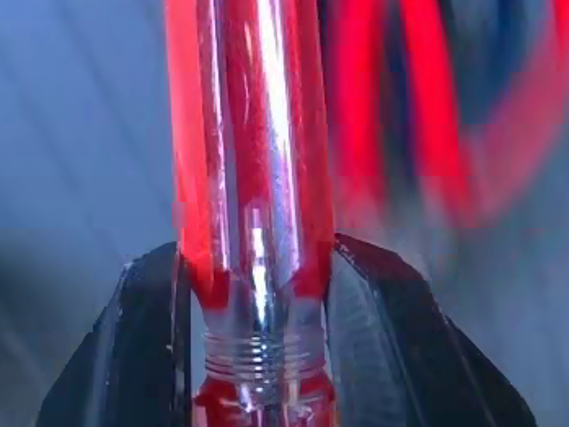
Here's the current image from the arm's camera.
[INFO] camera depth of the point at (247, 137) (millimeters): 95
[INFO] extra depth of the point at (38, 242) over the red-handled screwdriver at (248, 123) (millimeters): 173
[INFO] sensor-to-point at (74, 204) distance (millimeters): 265
